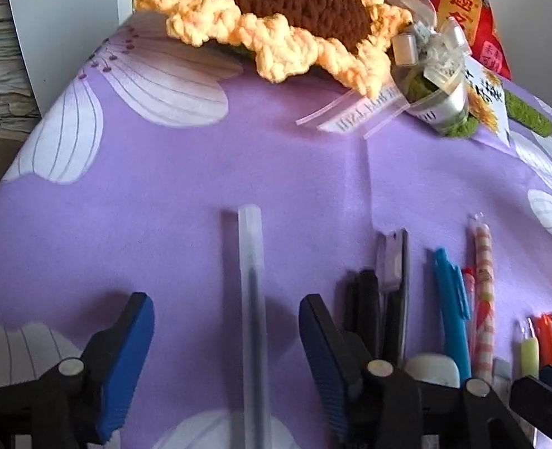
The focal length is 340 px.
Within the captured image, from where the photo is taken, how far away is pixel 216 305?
5.01 inches

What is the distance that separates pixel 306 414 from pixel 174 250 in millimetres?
83

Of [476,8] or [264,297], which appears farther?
[476,8]

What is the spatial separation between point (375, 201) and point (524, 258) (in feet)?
0.398

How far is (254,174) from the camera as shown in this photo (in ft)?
0.546

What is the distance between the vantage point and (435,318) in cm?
14.5

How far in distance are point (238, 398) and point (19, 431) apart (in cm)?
7.5

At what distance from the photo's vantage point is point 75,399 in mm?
63

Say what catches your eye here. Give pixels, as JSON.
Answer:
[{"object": "clear capped pen", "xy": [253, 353]}]

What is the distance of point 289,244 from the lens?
5.88 inches

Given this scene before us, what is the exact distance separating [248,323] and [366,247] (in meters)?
0.067

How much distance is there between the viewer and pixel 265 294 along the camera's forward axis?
134 mm

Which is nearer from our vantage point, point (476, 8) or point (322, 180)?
point (322, 180)

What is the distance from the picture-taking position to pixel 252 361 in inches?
4.66

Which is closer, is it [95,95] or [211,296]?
[211,296]

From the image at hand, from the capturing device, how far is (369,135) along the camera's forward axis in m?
0.202

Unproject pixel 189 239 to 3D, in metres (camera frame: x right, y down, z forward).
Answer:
(-0.036, 0.006, 0.140)

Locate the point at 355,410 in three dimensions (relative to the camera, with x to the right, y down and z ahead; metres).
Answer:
(0.019, 0.041, 0.067)
